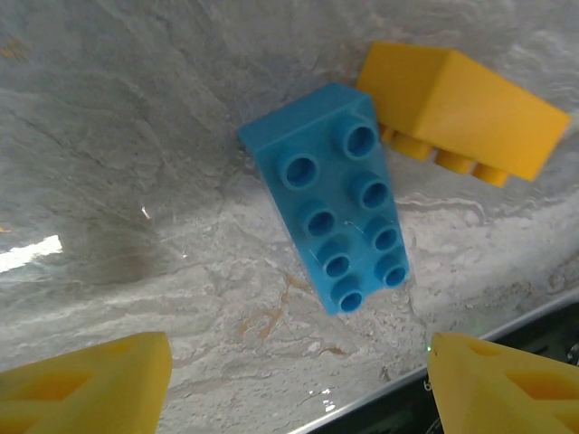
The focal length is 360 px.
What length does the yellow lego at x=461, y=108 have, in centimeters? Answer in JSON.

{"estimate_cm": 6}

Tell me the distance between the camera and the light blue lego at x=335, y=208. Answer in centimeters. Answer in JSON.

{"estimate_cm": 10}

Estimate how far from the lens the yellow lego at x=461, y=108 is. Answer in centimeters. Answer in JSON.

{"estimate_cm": 8}

